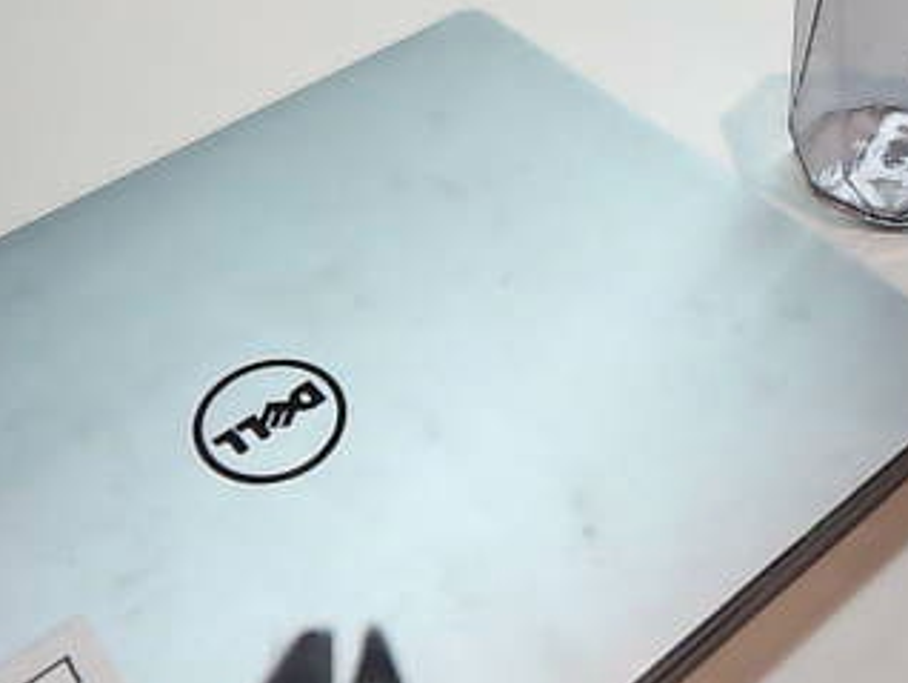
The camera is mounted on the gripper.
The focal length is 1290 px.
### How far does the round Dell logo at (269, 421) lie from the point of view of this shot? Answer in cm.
34.0 centimetres.

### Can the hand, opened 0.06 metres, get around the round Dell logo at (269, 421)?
Yep.

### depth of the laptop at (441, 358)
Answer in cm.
35.4 centimetres.

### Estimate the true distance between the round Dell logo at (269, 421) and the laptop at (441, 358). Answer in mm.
49 millimetres.

